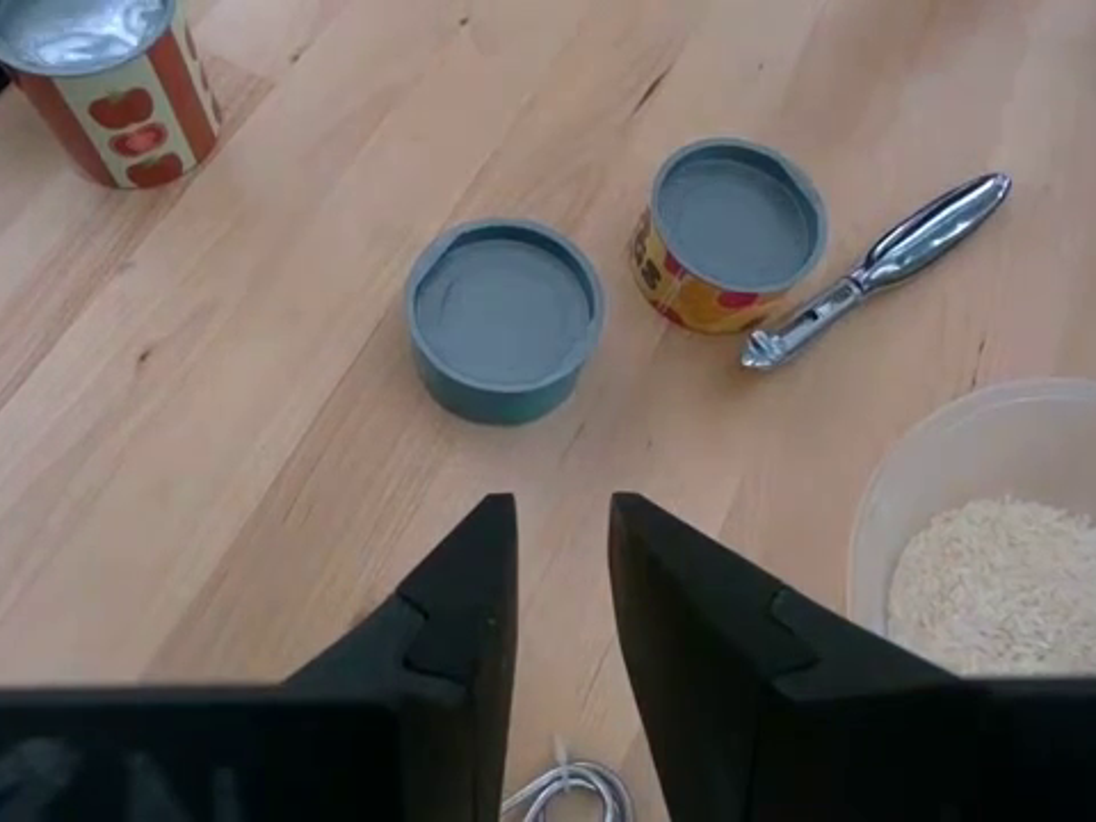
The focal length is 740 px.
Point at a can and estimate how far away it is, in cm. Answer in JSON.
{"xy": [727, 243], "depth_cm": 26.0}
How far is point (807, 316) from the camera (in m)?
0.274
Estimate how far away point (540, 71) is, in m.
0.319
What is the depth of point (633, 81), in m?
0.322
